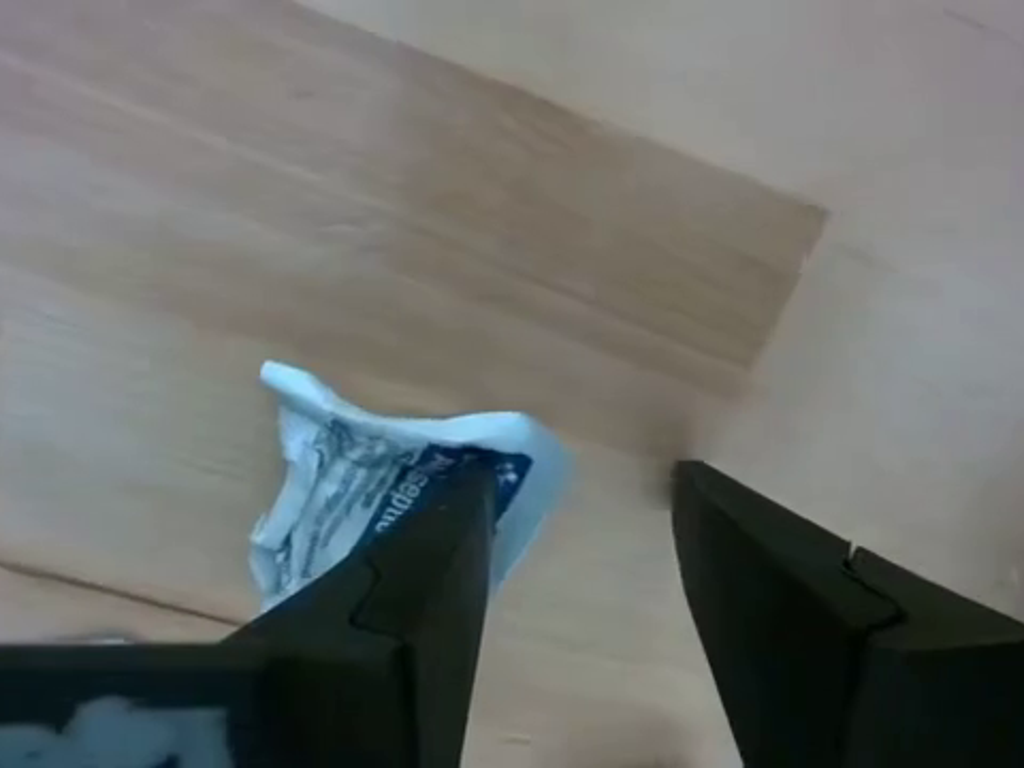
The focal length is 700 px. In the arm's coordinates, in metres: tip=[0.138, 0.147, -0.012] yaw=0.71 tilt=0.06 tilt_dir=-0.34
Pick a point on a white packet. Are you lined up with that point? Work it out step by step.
White packet: at (370, 461)
Going straight down, the gripper lands at: (598, 492)
Offset right in the image ~ -0.034 m
Offset up in the image ~ 0.008 m
Image right, in the arm's axes = (cos(yaw), sin(yaw)) = (cos(0.71), sin(0.71)) = (0.758, 0.652)
Image up, in the arm's axes = (-sin(yaw), cos(yaw)) = (-0.652, 0.758)
Move = offset right * image right + offset up * image up = -0.034 * (0.758, 0.652) + 0.008 * (-0.652, 0.758) = (-0.031, -0.016) m
Goal = tip + move = (0.138, 0.147) + (-0.031, -0.016) = (0.107, 0.131) m
Distance to move = sqrt((-0.031)**2 + (-0.016)**2) = 0.035 m
Lined up (within 0.02 m)? 0.035 >= 0.02, so no
